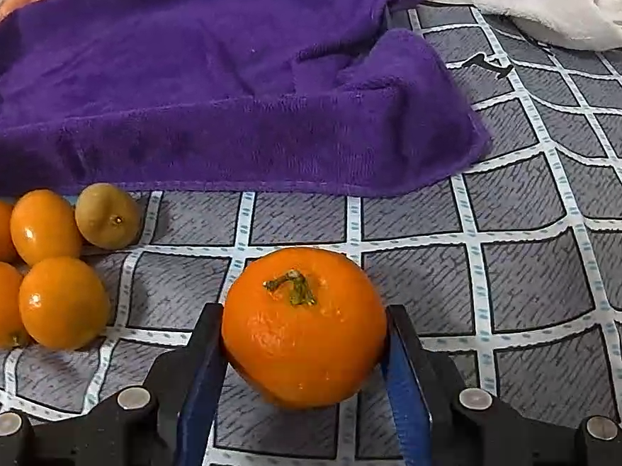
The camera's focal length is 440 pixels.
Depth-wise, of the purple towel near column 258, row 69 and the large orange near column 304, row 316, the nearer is the large orange.
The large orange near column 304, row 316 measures 3.8 cm across.
